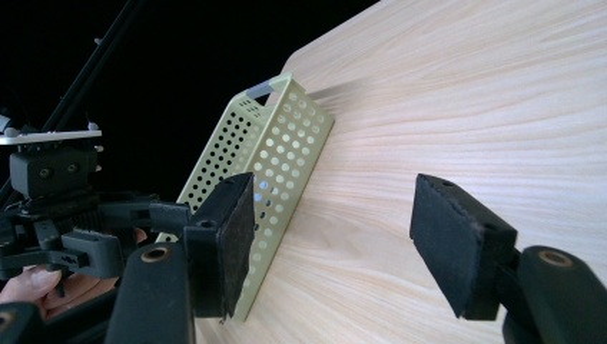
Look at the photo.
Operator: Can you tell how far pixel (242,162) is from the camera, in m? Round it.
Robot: 0.53 m or so.
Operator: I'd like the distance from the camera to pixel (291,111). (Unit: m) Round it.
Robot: Its depth is about 0.36 m.
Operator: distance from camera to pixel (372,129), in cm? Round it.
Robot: Approximately 33 cm.
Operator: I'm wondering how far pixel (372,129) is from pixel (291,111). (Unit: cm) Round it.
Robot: Looks like 10 cm.
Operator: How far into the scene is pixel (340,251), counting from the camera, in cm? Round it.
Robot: Around 29 cm.
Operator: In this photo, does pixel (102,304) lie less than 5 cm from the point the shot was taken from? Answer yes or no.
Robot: no
